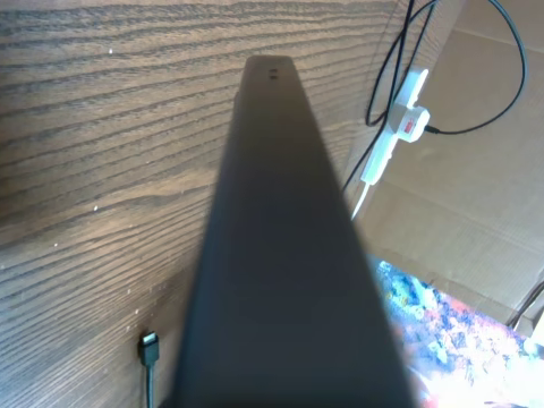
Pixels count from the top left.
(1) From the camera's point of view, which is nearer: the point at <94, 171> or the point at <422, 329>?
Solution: The point at <94, 171>
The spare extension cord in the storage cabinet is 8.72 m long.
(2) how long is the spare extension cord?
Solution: The spare extension cord is 8.72 m long.
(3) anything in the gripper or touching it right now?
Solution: Nothing that I can see
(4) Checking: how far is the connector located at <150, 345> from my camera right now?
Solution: About 22.3 centimeters
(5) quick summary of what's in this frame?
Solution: A long dark bar extends over a wood-grain surface, with a cable end, a white power strip, black cables and a colorful patterned surface around it.
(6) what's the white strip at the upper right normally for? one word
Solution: Power
